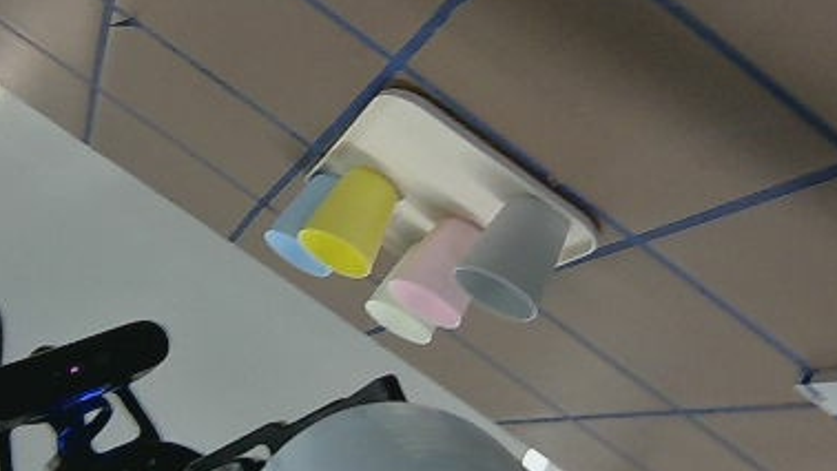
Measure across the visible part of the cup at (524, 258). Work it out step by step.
Real size ≈ 5.3 cm
Edges: (477, 241), (551, 269)
Apparent size = √((551 - 477)² + (269 - 241)²) = 79 px
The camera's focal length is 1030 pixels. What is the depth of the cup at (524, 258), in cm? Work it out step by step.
Distance = focal length × real size / apparent size = 1030 × 5.3 / 79 = 69.1 cm
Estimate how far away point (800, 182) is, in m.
0.517
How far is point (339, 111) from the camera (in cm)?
68.7
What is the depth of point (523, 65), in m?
0.552
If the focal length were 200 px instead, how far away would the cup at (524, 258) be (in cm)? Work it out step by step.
Distance = focal length × real size / apparent size = 200 × 5.3 / 79 = 13.4 cm
